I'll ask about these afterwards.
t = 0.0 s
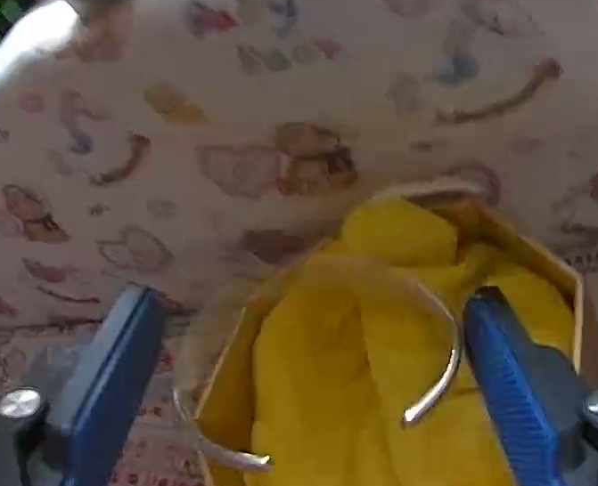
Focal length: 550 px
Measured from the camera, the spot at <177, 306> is 261mm away.
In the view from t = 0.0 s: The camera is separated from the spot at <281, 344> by 190mm.
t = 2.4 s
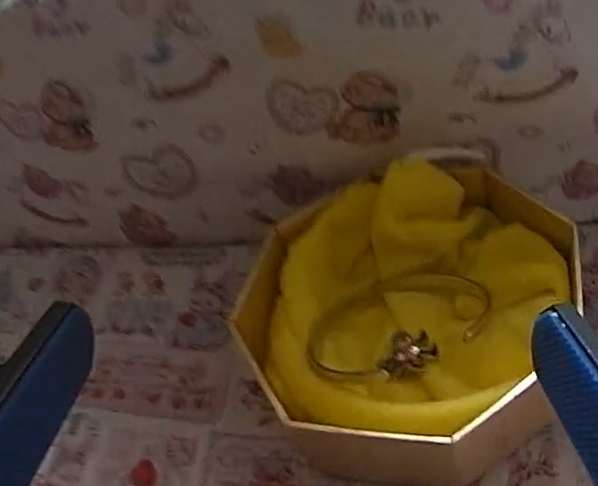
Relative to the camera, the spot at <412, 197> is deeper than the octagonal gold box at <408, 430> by 53mm.
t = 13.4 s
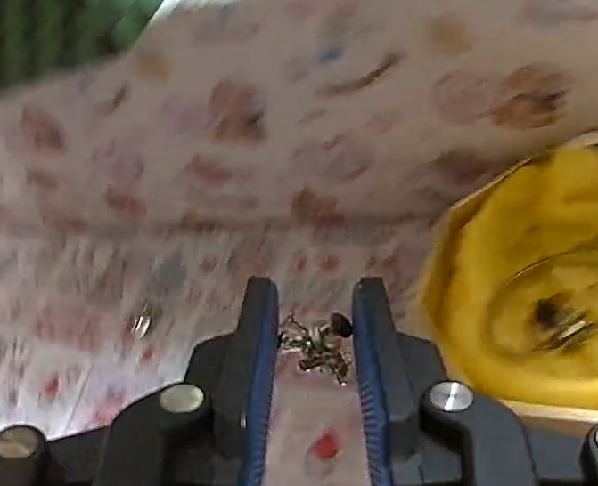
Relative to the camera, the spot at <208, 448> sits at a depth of 80mm.
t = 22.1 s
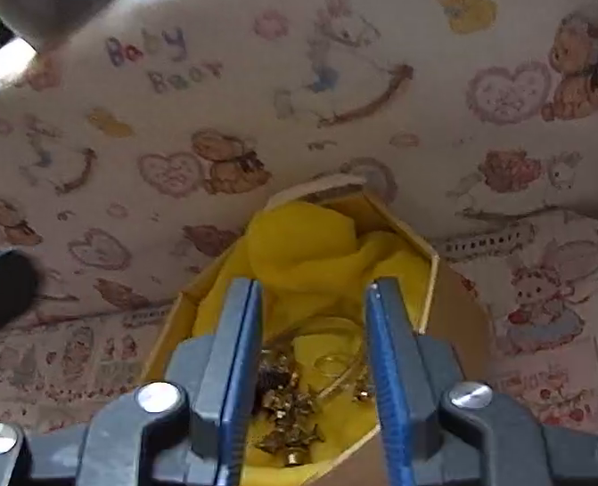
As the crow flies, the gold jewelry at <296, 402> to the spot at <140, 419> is 109mm.
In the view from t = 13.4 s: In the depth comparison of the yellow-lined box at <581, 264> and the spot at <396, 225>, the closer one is the yellow-lined box at <581, 264>.
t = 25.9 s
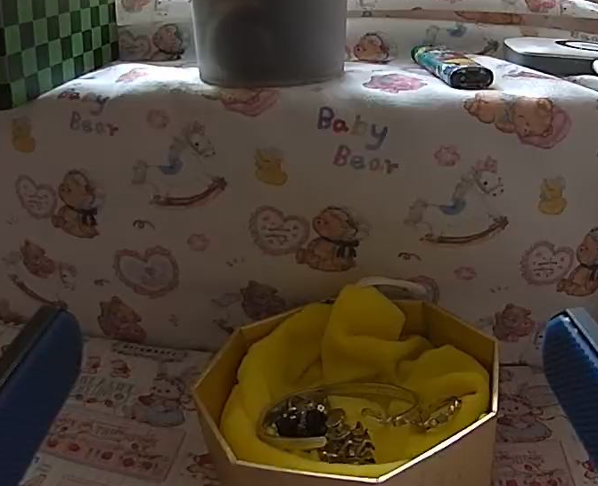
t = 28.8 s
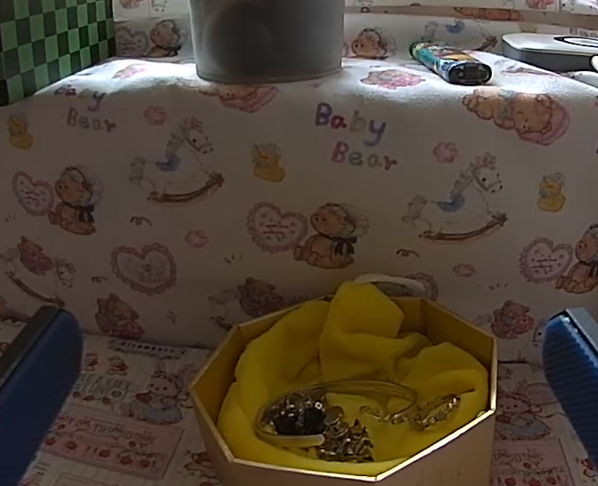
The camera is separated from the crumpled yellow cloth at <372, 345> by 246mm.
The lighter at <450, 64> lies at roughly 238mm from the camera.
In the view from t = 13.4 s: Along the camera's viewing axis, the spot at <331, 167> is 261mm out.
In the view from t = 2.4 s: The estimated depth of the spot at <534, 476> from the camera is 161mm.
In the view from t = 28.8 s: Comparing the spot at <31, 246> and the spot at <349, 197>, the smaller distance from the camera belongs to the spot at <349, 197>.
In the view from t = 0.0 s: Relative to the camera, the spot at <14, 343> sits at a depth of 318mm.
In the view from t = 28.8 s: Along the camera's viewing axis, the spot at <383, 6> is 307mm out.
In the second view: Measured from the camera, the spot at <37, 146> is 238mm away.
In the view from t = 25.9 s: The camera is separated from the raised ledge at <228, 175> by 252mm.
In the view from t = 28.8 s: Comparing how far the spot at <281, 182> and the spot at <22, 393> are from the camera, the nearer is the spot at <22, 393>.
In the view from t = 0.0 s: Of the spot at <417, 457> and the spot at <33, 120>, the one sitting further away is the spot at <33, 120>.
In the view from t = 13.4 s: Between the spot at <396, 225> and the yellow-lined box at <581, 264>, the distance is 101mm.
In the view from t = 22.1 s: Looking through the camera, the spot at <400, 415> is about 81mm away.
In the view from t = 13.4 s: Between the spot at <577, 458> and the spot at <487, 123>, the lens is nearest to the spot at <577, 458>.
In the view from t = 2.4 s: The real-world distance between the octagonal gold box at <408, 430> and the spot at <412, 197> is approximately 91mm.
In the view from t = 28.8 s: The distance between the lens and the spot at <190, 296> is 283mm.
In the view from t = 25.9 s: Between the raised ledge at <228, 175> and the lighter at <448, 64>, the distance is 119mm.
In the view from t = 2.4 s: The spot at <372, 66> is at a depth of 188mm.
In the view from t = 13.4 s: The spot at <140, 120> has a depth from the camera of 266mm.
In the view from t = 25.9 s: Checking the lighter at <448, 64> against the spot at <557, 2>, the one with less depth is the lighter at <448, 64>.
